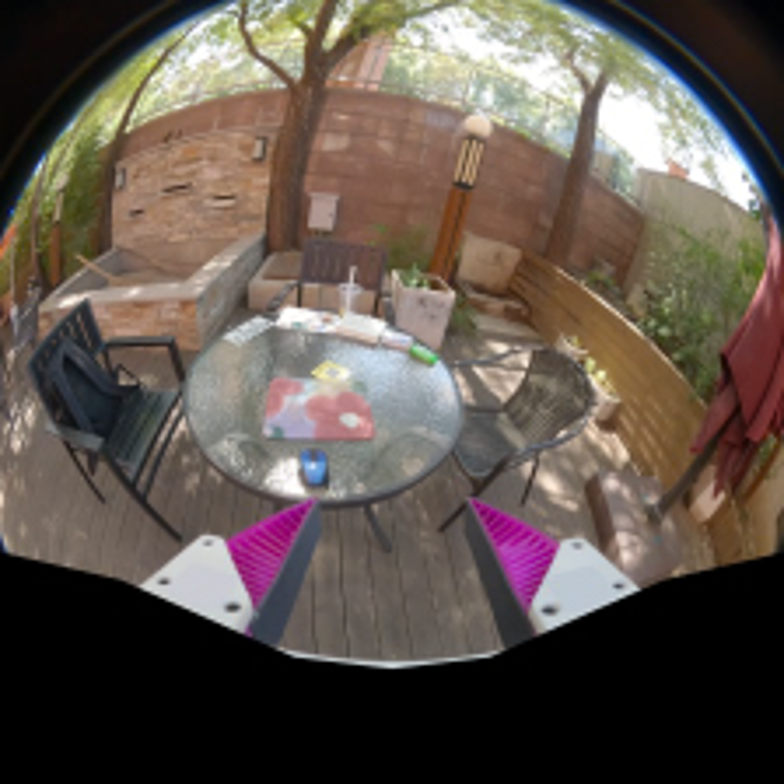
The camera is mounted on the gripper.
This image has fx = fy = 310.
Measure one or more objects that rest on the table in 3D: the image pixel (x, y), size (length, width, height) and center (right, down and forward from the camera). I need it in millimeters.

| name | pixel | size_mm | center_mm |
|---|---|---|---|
| blue computer mouse | [313, 463] | [77, 48, 38] | [-155, 152, 582] |

